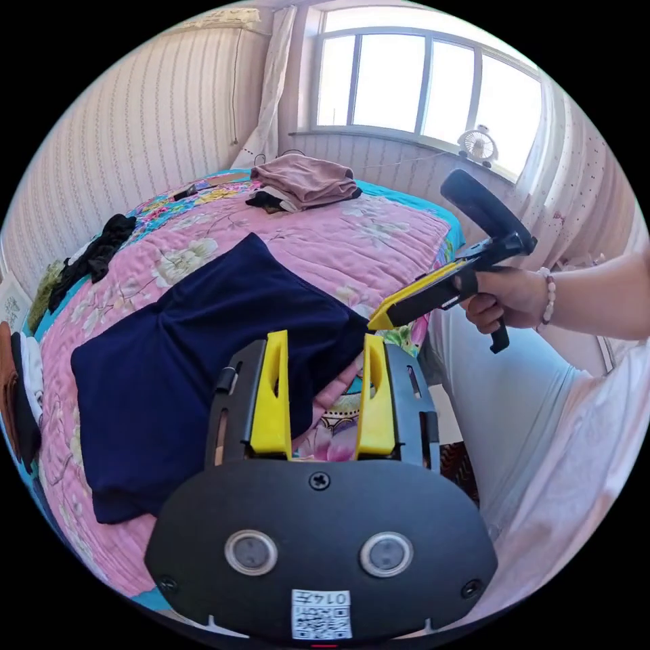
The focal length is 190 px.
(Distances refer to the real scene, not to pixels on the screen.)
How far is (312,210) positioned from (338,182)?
0.479 feet

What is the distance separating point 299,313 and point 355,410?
145mm

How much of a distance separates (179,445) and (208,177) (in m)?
1.94

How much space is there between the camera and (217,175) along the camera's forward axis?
1.16 m

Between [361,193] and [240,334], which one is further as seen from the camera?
[361,193]

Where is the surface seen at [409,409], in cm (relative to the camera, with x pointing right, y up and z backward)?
(3.6, -3.3, -7.3)

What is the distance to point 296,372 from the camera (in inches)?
8.24

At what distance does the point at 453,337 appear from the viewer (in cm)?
32.3

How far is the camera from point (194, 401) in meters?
0.18

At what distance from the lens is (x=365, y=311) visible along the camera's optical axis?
11.60 inches

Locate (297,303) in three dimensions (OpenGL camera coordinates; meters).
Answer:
(-0.040, 0.038, -0.255)

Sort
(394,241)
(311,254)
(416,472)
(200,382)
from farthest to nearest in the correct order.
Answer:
(394,241) → (311,254) → (200,382) → (416,472)

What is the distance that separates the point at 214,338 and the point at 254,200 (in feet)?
1.90

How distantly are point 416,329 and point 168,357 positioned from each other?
0.42 meters

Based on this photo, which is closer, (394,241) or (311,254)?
(311,254)

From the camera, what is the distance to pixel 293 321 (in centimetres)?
24.2

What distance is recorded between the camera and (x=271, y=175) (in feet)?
1.72

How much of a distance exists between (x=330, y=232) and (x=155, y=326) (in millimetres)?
427

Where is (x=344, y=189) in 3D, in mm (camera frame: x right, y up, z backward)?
(62, 485, -546)

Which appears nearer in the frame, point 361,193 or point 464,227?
point 361,193

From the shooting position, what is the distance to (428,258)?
42.4 cm

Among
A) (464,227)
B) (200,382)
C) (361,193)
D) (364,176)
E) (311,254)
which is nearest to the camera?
(200,382)

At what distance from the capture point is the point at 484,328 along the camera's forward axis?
169 millimetres
